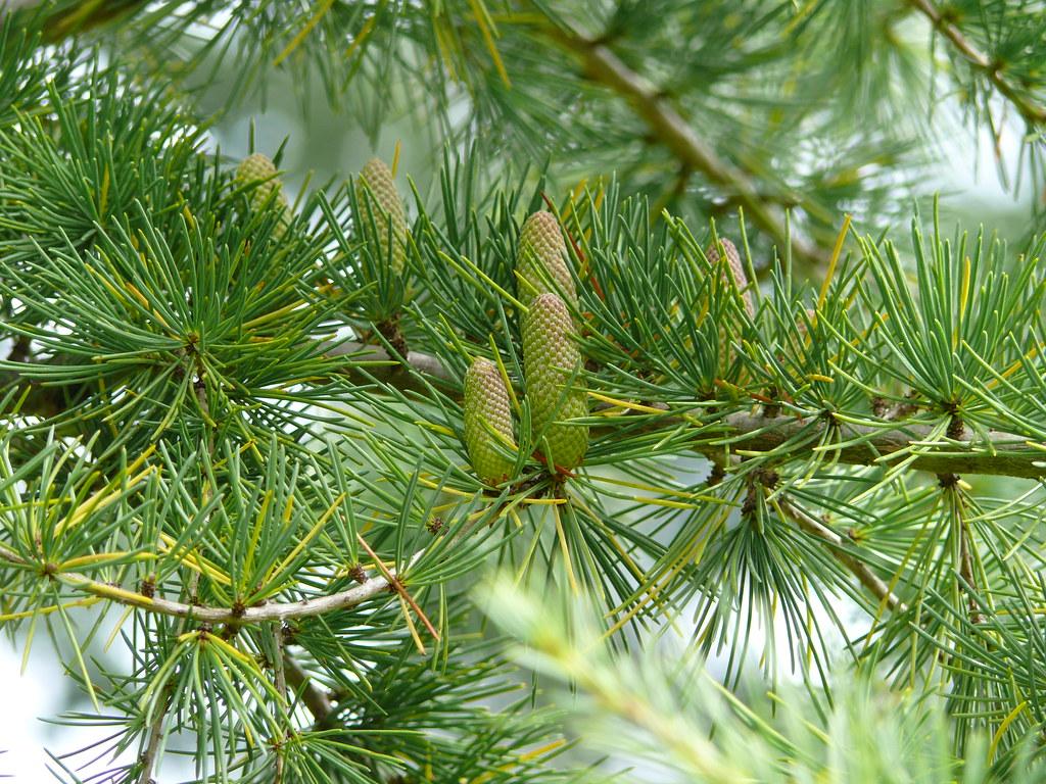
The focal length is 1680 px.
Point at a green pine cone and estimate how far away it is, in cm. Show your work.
Pixel: (553, 380)
Edges: (541, 294), (567, 470)
Size in the image = √((567 − 541)² + (470 − 294)²) = 178 px
Physical size ≈ 4.8 cm
Depth = focal length × physical size ÷ size in the image = 1680 × 4.8 ÷ 178 = 45.3 cm
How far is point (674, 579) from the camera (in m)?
0.48
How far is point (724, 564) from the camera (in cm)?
47.4
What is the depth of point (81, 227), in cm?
52.4
